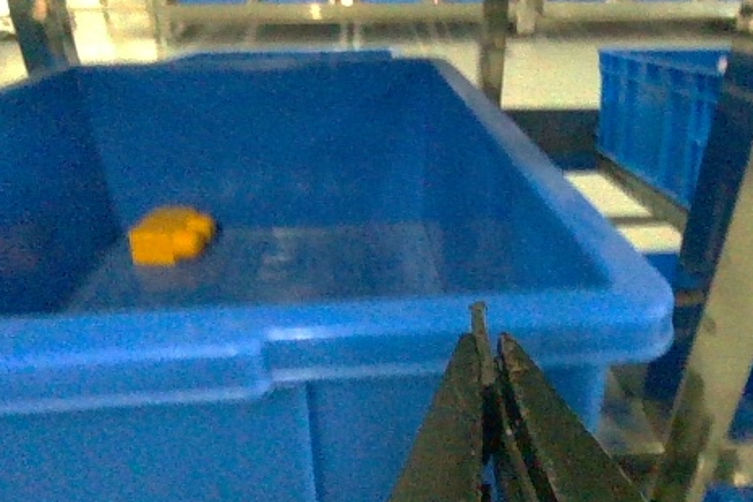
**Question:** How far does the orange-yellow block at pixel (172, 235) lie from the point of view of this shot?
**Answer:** Roughly 577 mm

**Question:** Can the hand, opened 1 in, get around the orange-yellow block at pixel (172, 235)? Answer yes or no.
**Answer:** No

